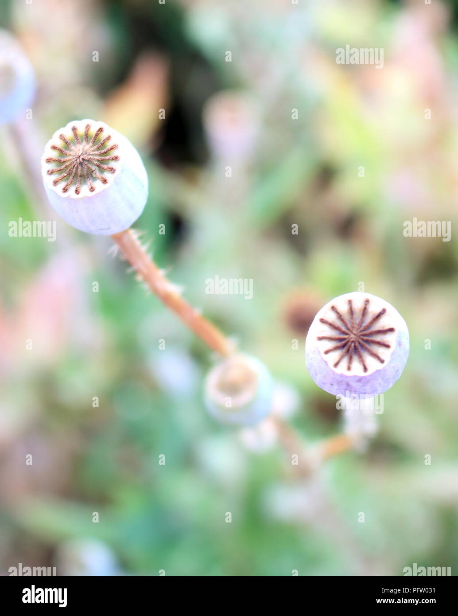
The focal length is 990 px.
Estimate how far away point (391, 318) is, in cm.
29.6
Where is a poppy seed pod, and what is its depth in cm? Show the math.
Location: (94, 177)
Endpoints: (62, 128), (126, 228)
Size in the image = sqrt((126 - 62)^2 + (228 - 128)^2) = 119 px
Actual size: about 3.6 cm
Distance from the camera = focal length * actual size / size in the image = 990 * 3.6 / 119 = 29.9 cm
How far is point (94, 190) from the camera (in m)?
0.299
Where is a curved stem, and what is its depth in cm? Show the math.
Location: (169, 292)
Endpoints: (115, 233), (227, 354)
Size in the image = sqrt((227 - 115)^2 + (354 - 233)^2) = 165 px
Actual size: about 5.3 cm
Distance from the camera = focal length * actual size / size in the image = 990 * 5.3 / 165 = 31.8 cm
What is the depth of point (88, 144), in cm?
30.5
